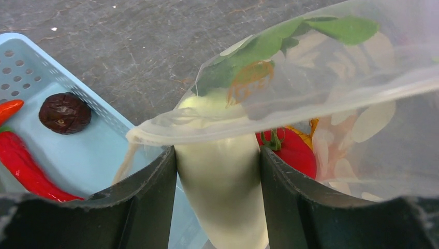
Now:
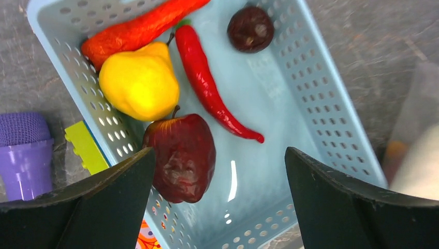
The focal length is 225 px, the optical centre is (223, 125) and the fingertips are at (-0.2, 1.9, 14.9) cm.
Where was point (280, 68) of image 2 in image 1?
[118, 133]
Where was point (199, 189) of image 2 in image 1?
out of view
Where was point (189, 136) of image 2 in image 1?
out of view
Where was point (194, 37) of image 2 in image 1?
[9, 140]
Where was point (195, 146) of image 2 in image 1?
out of view
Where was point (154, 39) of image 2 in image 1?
out of view
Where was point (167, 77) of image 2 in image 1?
out of view
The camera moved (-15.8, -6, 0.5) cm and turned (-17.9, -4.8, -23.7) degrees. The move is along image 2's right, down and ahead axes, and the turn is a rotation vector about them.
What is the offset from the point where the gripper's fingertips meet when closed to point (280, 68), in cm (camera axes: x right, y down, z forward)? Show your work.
Match in image 1: (118, 133)
Lens distortion: small
Corrected for the turn = (118, 133) rotated by (17.9, 4.8, 23.7) degrees = (154, 23)
Shift in x = 154 - 280 = -126 px
Pixels from centre = 154 - 223 = -69 px
Depth = (focal length · move right - pixels from centre · move ahead) / shift = (225 · (-15.8) - (-69) · 0.5) / (-126) = (-3555 - (-34.5)) / (-126) = -3520.5 / (-126) = 27.9 cm
Right of the camera = (x - centre x) · depth / focal length = (280 - 223) · 27.9 / 225 = 7.1 cm
Down from the camera = (y - centre y) · depth / focal length = (68 - 125) · 27.9 / 225 = -7.1 cm
From the fingertips = (right, down, depth) - fingertips = (7.1, -7.1, 27.9) - (-0.2, 1.9, 14.9) = (7.3, -9.0, 13.0) cm
Between the fingers? no
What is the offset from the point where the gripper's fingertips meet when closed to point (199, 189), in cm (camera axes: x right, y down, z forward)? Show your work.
Match in image 1: out of view, so can't triangulate
Depth ≈ 20.5 cm
Right of the camera = (x - centre x) · depth / focal length = (199 - 223) · 20.5 / 225 = -2.2 cm
Down from the camera = (y - centre y) · depth / focal length = (189 - 125) · 20.5 / 225 = 5.8 cm
From the fingertips = (right, down, depth) - fingertips = (-2.2, 5.8, 20.5) - (-0.2, 1.9, 14.9) = (-2.0, 3.9, 5.6) cm
Between the fingers? no
